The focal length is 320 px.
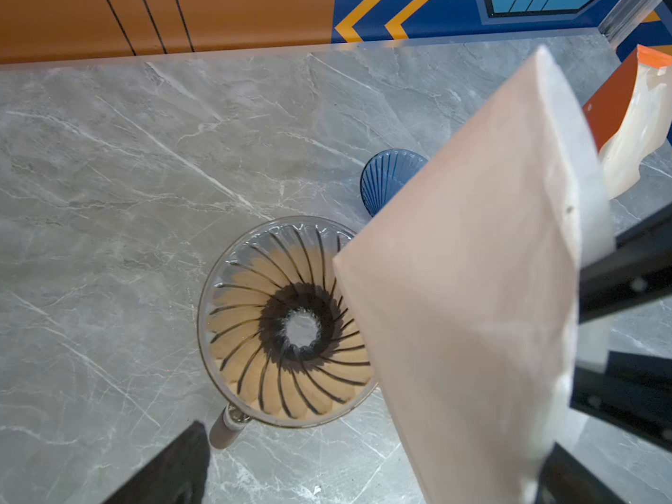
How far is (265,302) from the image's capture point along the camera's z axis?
0.221m

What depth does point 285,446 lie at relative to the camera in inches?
12.36

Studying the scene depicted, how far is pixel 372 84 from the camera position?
18.63 inches

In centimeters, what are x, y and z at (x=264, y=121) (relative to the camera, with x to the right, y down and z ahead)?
(-9.1, -15.9, 43.1)

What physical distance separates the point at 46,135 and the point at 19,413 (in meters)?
0.274

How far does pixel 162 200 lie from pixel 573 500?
0.414 m

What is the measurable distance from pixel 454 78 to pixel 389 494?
0.536m

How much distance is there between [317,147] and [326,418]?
337mm

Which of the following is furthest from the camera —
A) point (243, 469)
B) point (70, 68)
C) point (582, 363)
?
point (70, 68)

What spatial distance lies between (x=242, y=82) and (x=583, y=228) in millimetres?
467

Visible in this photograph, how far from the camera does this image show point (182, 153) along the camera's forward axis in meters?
0.403

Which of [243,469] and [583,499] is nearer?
[583,499]

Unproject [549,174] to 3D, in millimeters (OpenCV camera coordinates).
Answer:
(52, -17, 73)

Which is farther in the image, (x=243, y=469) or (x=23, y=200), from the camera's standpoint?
(x=23, y=200)

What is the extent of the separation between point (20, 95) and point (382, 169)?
424mm

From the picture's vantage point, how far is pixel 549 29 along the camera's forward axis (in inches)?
23.03

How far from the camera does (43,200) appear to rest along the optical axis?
36.8 centimetres

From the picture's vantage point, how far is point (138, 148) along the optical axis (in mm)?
399

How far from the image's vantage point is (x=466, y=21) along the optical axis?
1.773ft

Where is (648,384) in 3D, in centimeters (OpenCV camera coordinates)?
(8.9, 3.5, 8.2)

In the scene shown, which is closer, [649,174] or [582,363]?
[582,363]

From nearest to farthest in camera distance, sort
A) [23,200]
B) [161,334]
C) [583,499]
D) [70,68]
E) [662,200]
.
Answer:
[583,499] < [161,334] < [23,200] < [70,68] < [662,200]

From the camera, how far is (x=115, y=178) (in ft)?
1.261
